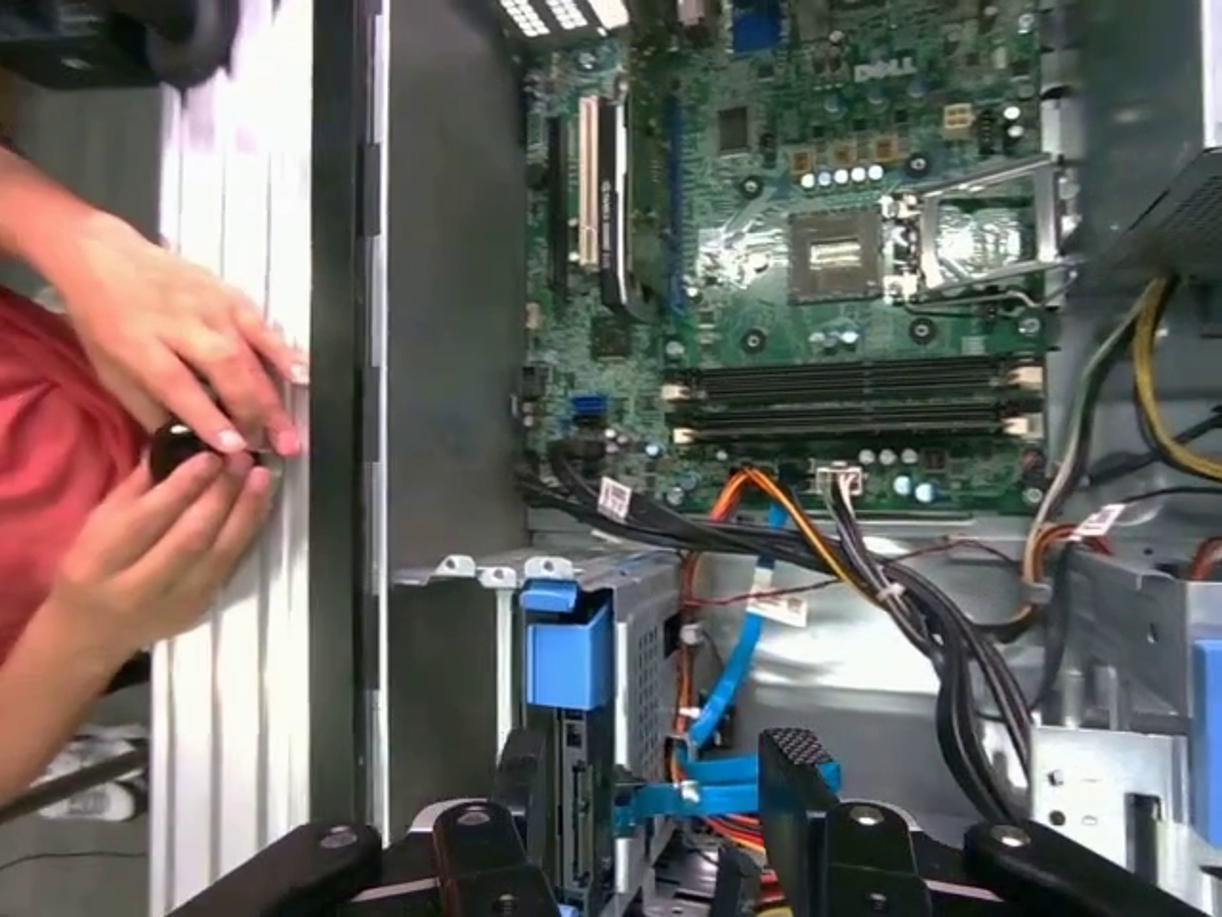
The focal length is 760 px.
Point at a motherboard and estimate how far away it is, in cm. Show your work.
Position in the image: (787, 258)
Edges: (527, 257), (1049, 257)
Size in pixels = 1049 − 527 = 522 px
True size ≈ 24.4 cm
Distance = focal length × true size / size in pixels = 760 × 24.4 / 522 = 35.5 cm
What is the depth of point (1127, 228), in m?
0.242
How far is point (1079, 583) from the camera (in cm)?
26.1
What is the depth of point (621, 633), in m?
0.244
